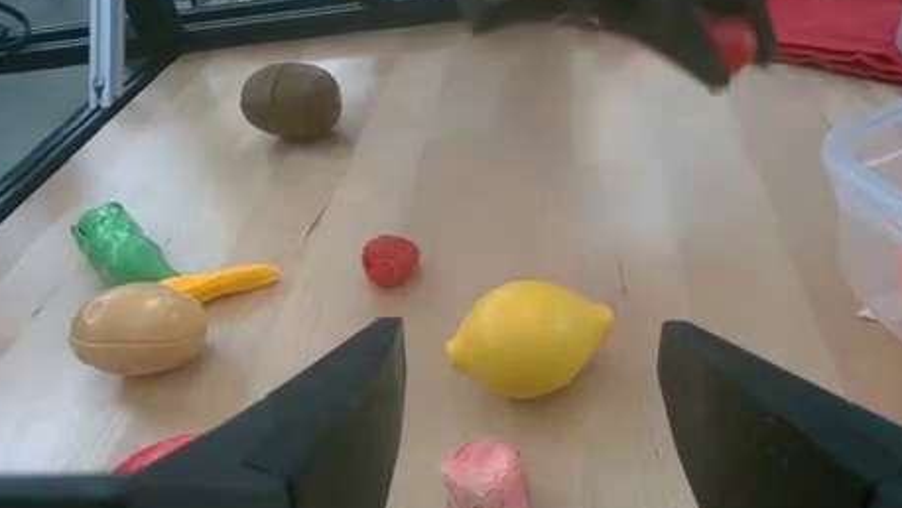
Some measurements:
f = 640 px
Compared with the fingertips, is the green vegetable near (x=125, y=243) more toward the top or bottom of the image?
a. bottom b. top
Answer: b
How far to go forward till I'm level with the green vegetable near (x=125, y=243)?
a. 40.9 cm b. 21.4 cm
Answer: b
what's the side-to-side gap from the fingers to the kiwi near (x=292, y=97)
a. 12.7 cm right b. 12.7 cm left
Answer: b
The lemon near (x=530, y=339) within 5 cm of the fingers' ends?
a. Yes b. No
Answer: b
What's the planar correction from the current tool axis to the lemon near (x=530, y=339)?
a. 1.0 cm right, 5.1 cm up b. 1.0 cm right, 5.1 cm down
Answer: b
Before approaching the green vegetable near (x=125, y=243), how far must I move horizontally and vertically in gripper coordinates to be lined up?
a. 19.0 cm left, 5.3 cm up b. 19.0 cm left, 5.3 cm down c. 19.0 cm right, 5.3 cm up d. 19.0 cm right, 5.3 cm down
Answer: b
